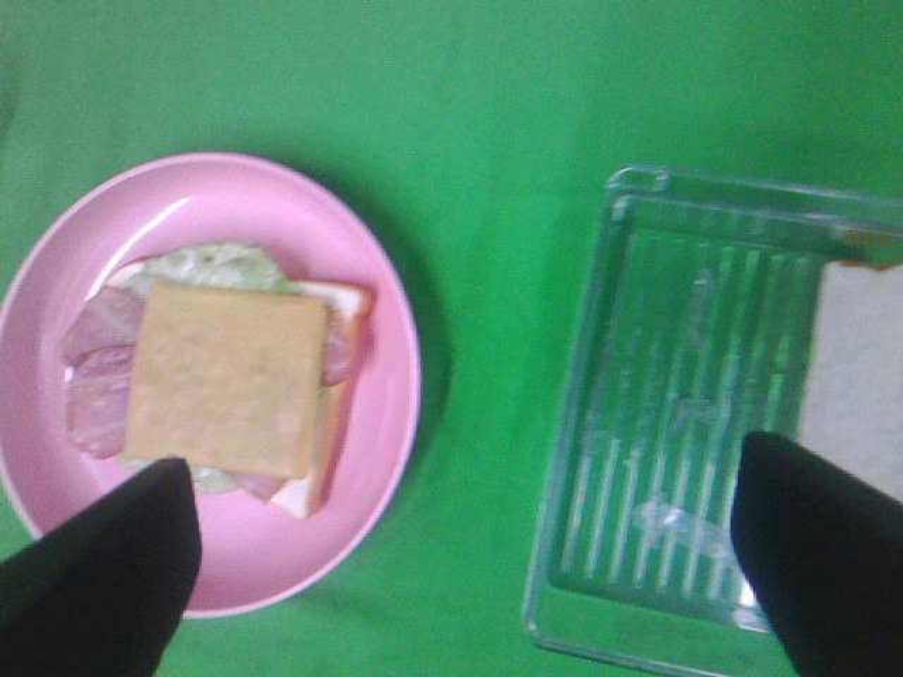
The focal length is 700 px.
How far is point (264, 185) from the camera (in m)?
0.337
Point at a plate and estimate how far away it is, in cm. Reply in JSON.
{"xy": [171, 203], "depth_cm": 35.1}
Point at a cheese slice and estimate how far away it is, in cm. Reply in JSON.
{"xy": [227, 373], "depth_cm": 32.4}
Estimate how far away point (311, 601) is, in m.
0.352
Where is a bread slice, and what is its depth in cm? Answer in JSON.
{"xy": [851, 416], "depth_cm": 29.3}
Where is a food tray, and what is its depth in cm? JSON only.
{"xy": [692, 351], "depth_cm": 33.0}
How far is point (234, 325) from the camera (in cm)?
32.6
